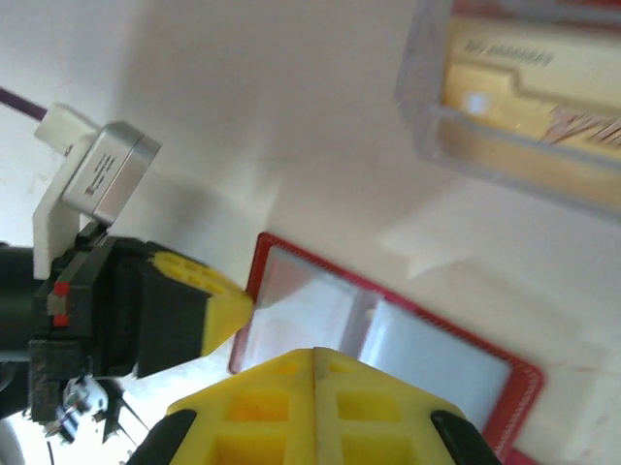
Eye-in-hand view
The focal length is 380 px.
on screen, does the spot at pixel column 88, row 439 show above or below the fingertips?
below
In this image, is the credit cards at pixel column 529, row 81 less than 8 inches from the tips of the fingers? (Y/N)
Y
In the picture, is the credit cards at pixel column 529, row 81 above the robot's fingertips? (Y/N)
Y
